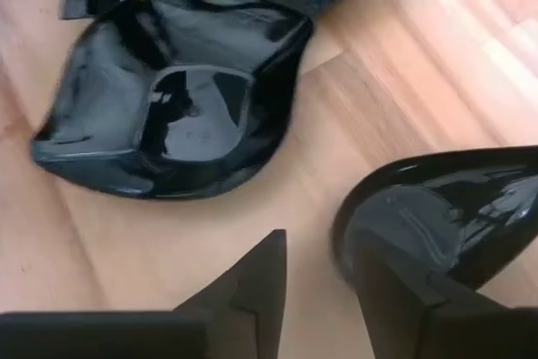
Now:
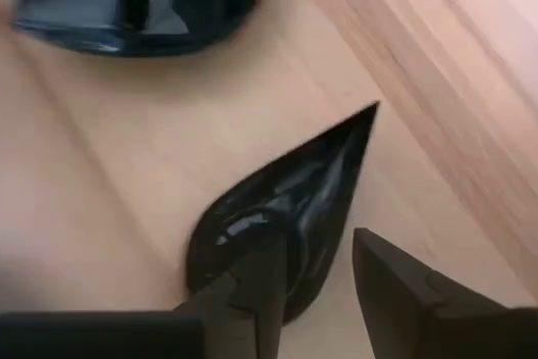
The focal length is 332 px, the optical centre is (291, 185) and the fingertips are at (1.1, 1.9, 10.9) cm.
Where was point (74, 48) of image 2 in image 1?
[104, 190]
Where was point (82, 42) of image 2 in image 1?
[110, 187]
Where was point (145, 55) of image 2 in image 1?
[169, 198]
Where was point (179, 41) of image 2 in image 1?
[200, 184]
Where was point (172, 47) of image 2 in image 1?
[192, 190]
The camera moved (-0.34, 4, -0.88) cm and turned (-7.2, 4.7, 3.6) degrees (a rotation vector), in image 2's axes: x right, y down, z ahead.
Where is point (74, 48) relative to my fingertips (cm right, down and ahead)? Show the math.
Match in image 1: (104, 190)
Lens distortion: small
Corrected for the turn = (104, 190) rotated by (7.2, -4.7, -3.6) degrees = (65, 161)
Parallax in y = 161 - 48 = 113 px
Pixels from centre = 161 - 185 = -24 px
Depth = (focal length × move down - pixels from centre × move ahead) / parallax = (332 × 4 - (-24) × (-0.88)) / 113 = (1328 - 21.12) / 113 = 1306.88 / 113 = 11.6 cm
Right of the camera ≈ -7.7 cm
Down from the camera ≈ -4.9 cm
Offset = (right, down, depth) - fingertips = (-7.7, -4.9, 11.6) - (1.1, 1.9, 10.9) = (-8.8, -6.8, 0.7) cm
Would the fingertips close on that exact spot? no
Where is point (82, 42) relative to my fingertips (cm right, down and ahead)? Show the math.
Match in image 1: (110, 187)
Lens distortion: small
Corrected for the turn = (110, 187) rotated by (7.2, -4.7, -3.6) degrees = (71, 157)
Parallax in y = 157 - 42 = 115 px
Pixels from centre = 157 - 185 = -28 px
Depth = (focal length × move down - pixels from centre × move ahead) / parallax = (332 × 4 - (-28) × (-0.88)) / 115 = (1328 - 24.64) / 115 = 1303.36 / 115 = 11.3 cm
Right of the camera ≈ -7.2 cm
Down from the camera ≈ -5.0 cm
Offset = (right, down, depth) - fingertips = (-7.2, -5.0, 11.3) - (1.1, 1.9, 10.9) = (-8.3, -6.9, 0.4) cm
Would the fingertips close on that exact spot? no
